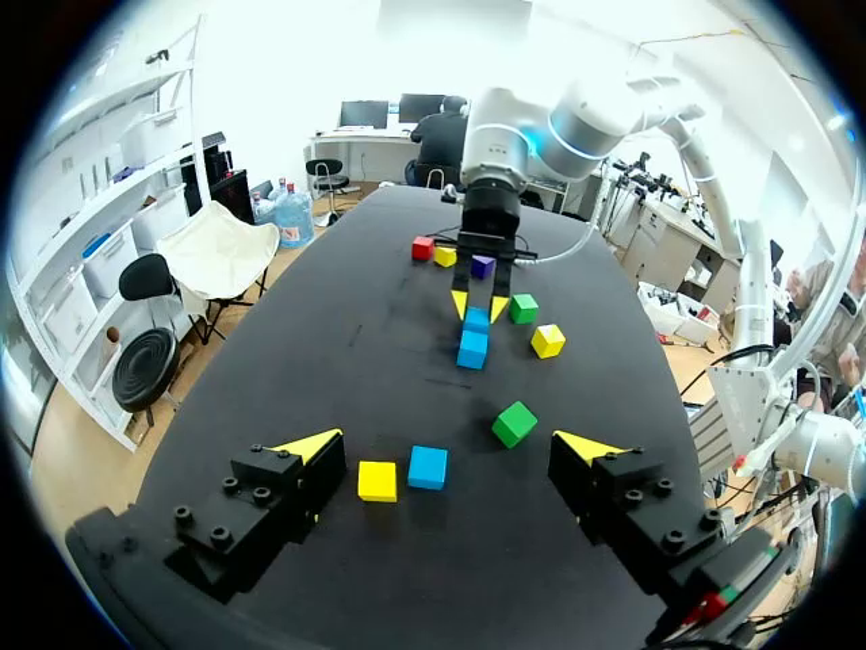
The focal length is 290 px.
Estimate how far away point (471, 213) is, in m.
0.304
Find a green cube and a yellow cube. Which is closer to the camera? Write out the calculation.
Green cube: at (516, 420), depth ≈ 26.0 cm
Yellow cube: at (548, 339), depth ≈ 34.3 cm
Depths: 26.0 < 34.3
Closer to the camera: green cube
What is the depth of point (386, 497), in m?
0.200
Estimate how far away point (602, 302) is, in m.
0.476
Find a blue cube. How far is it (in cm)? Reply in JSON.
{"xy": [428, 461], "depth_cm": 22.3}
